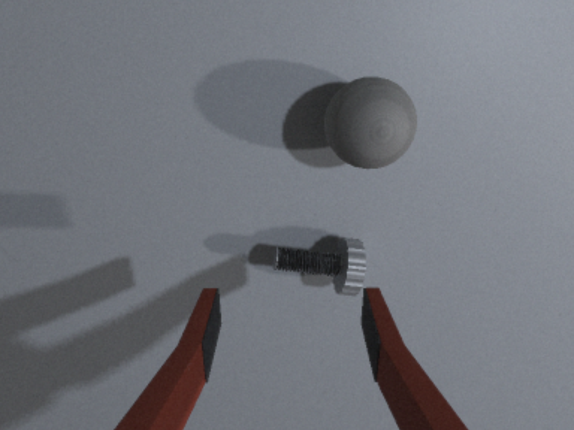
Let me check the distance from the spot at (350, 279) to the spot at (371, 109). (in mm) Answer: 82 millimeters
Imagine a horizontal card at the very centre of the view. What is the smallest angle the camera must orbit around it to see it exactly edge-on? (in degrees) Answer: 67 degrees
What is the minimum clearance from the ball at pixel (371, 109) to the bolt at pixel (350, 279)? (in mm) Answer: 39 millimeters
